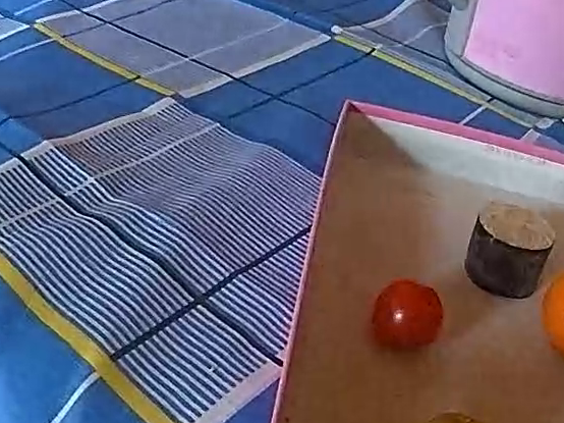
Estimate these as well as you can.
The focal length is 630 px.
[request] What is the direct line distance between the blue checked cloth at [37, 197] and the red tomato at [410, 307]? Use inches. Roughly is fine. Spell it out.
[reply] seven inches
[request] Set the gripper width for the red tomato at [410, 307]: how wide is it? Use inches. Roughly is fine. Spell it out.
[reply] one inch
